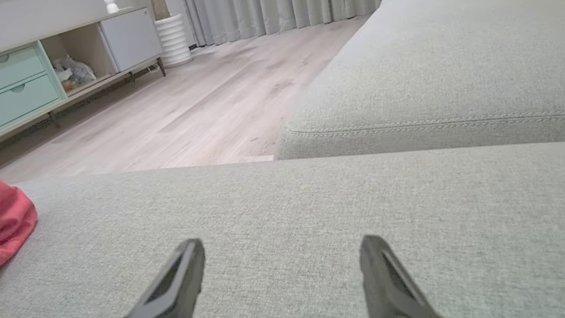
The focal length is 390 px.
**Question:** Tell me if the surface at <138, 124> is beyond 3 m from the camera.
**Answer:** Nope

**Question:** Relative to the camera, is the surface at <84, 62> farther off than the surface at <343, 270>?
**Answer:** Yep

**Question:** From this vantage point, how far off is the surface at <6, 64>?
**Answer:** About 1.92 m

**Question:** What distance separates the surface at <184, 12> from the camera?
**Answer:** About 3.84 m

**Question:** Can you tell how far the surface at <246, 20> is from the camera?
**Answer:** About 3.71 m

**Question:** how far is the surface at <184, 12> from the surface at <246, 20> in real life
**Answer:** About 0.61 m

